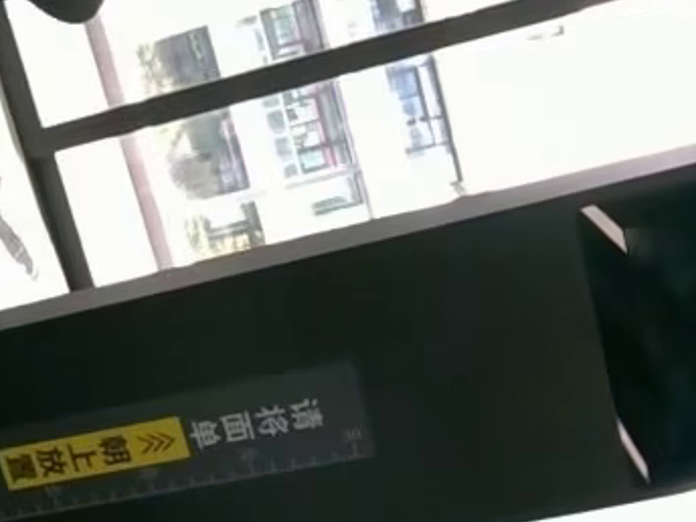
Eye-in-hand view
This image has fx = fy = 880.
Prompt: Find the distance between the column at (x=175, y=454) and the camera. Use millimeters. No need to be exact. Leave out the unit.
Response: 444

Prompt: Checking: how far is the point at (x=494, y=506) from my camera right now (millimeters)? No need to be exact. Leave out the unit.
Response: 460

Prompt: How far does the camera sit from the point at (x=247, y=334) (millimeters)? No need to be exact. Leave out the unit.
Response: 431

